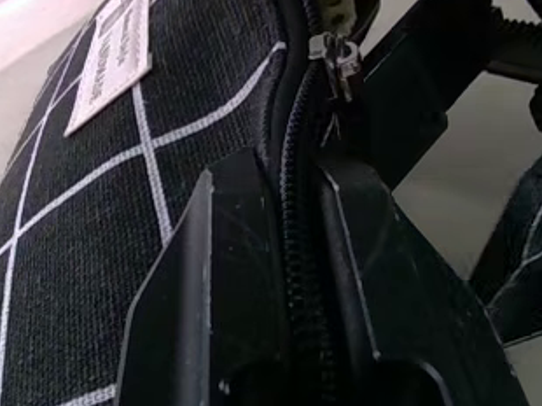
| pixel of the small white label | 112,46 |
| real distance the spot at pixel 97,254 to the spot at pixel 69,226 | 13 millimetres |
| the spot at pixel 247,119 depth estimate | 109 millimetres |
